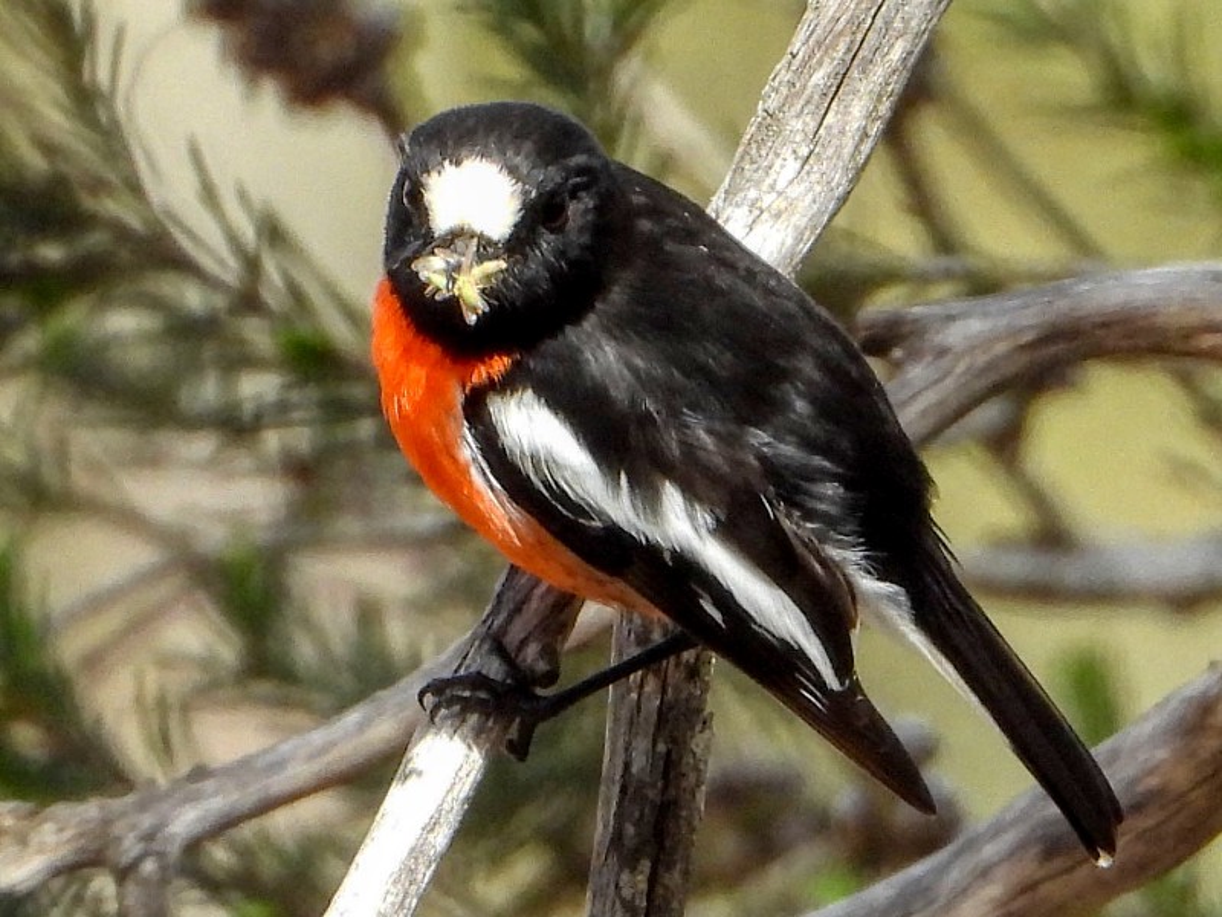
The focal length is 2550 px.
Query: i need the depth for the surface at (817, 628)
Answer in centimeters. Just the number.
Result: 27.6
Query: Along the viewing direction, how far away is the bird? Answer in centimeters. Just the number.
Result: 27.4
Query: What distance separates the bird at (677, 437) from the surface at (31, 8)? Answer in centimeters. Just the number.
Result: 11.5
